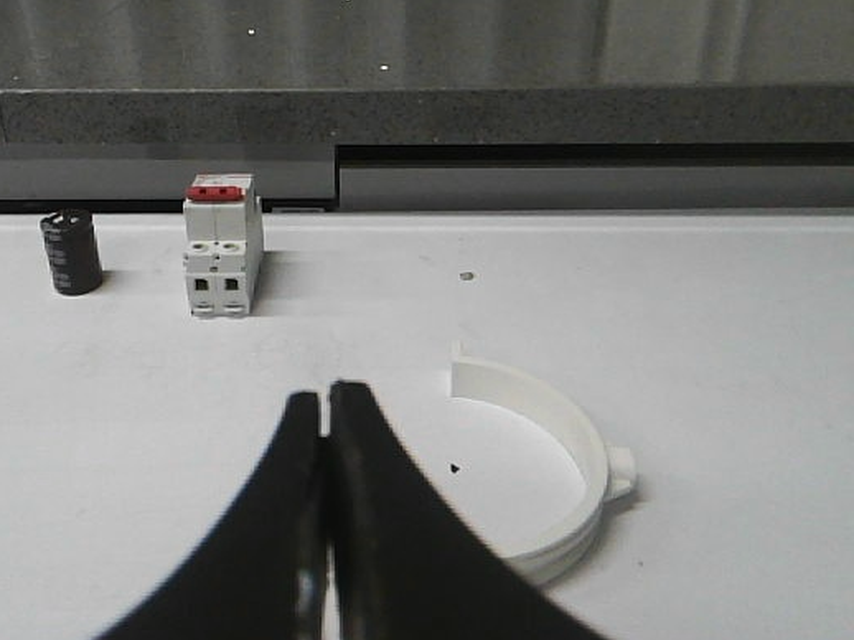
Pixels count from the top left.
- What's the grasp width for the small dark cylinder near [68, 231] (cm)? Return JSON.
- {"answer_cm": 2.7}
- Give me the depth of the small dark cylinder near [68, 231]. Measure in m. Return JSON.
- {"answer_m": 0.483}
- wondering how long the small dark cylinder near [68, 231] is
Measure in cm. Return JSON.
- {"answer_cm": 5.2}
